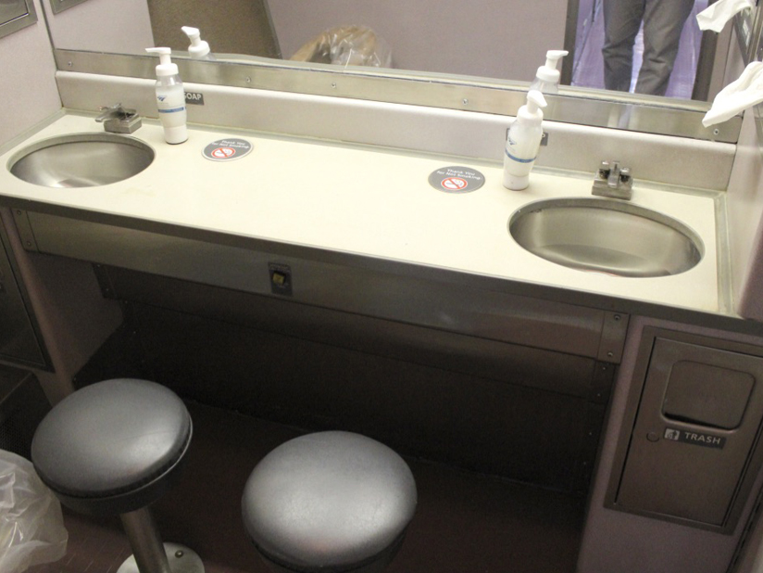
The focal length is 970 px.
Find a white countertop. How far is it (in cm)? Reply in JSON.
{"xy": [357, 209], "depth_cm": 182.4}
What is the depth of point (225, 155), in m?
2.012
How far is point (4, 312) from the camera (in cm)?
208.5
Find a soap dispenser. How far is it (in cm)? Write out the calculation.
Location: (523, 142)
Opposite edges: (511, 188), (536, 90)
Size in pixels = sqrt((536 - 511)^2 + (188 - 90)^2) = 101 px
True size: about 19.0 cm
Depth = focal length * true size / size in pixels = 970 * 19.0 / 101 = 182.5 cm
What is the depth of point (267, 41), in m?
2.285
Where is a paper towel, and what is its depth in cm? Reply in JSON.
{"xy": [743, 93], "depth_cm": 161.6}
